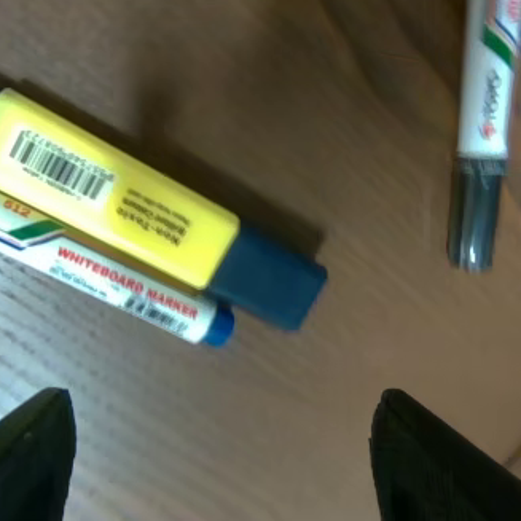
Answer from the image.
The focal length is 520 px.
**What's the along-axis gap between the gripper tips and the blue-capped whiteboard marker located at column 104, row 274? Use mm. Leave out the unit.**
58

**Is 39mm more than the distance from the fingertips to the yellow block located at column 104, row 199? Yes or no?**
no

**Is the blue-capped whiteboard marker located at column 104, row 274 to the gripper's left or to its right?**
left

